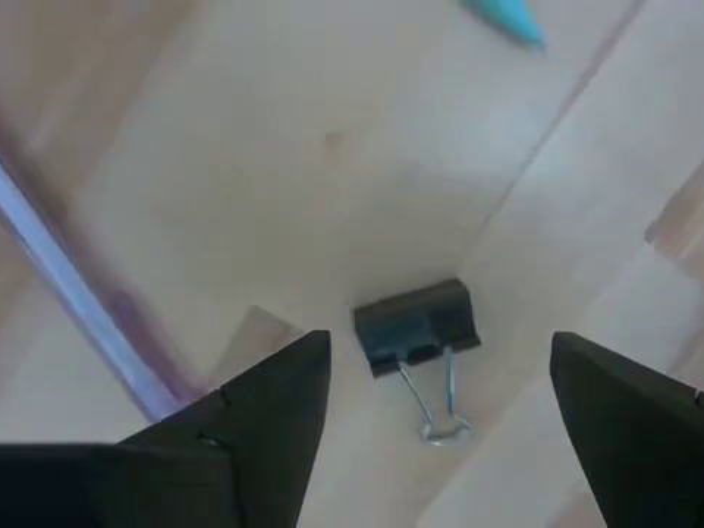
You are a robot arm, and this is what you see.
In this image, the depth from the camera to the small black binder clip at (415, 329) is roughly 136 millimeters.
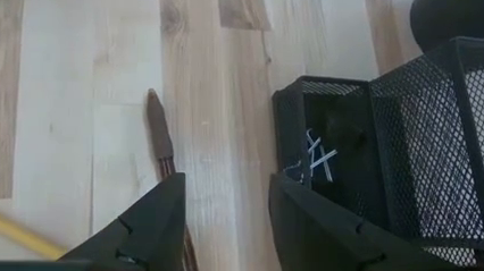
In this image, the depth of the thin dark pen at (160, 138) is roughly 230 millimeters.
